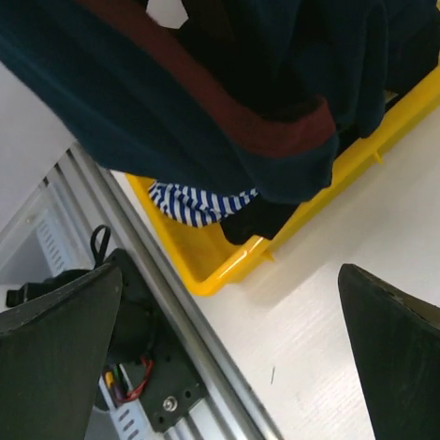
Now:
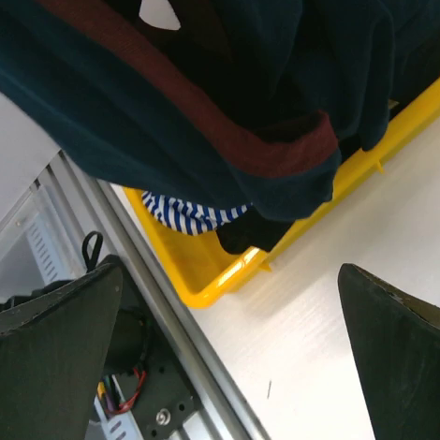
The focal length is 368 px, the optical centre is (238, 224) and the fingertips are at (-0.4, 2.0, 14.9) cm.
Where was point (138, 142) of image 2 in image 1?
[146, 127]
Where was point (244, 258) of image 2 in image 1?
[247, 248]
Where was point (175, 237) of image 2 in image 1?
[180, 229]
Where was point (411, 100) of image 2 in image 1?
[407, 91]
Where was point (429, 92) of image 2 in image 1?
[424, 82]
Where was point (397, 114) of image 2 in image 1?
[394, 105]
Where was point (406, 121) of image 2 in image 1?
[403, 111]
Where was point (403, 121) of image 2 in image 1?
[399, 111]
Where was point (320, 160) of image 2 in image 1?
[319, 142]
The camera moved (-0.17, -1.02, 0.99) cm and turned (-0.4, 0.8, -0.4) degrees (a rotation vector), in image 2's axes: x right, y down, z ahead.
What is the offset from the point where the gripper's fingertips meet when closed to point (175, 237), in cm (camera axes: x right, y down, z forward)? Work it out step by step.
Same point in image 1: (180, 229)
Lens distortion: small
Without the rotation = (180, 229) rotated by (0.4, -0.8, 0.4) degrees = (175, 226)
Shift in y = 226 - 237 = -11 px
Pixels from centre = 226 - 224 = 2 px
Depth = (focal length × move down - pixels from centre × move ahead) / shift = (368 × (-1.02) - 2 × 0.99) / (-11) = (-375.36 - 1.98) / (-11) = -377.34 / (-11) = 34.3 cm
Right of the camera = (x - centre x) × depth / focal length = (175 - 238) × 34.3 / 368 = -5.9 cm
Down from the camera = (y - centre y) × depth / focal length = (237 - 224) × 34.3 / 368 = 1.2 cm
From the fingertips = (right, down, depth) - fingertips = (-5.9, 1.2, 34.3) - (-0.4, 2.0, 14.9) = (-5.5, -0.8, 19.4) cm
Is that point where the fingertips would close? no
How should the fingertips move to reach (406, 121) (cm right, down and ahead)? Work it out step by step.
Same point in image 1: (403, 111)
Lens distortion: small
Without the rotation = (403, 111) rotated by (0.4, -0.8, 0.4) degrees = (398, 110)
Shift in y = 110 - 121 = -11 px
Pixels from centre = 110 - 224 = -114 px
Depth = (focal length × move down - pixels from centre × move ahead) / shift = (368 × (-1.02) - (-114) × 0.99) / (-11) = (-375.36 - (-112.86)) / (-11) = -262.5 / (-11) = 23.9 cm
Right of the camera = (x - centre x) × depth / focal length = (406 - 238) × 23.9 / 368 = 10.9 cm
Down from the camera = (y - centre y) × depth / focal length = (121 - 224) × 23.9 / 368 = -6.7 cm
From the fingertips = (right, down, depth) - fingertips = (10.9, -6.7, 23.9) - (-0.4, 2.0, 14.9) = (11.3, -8.7, 9.0) cm
Is that point where the fingertips would close? no
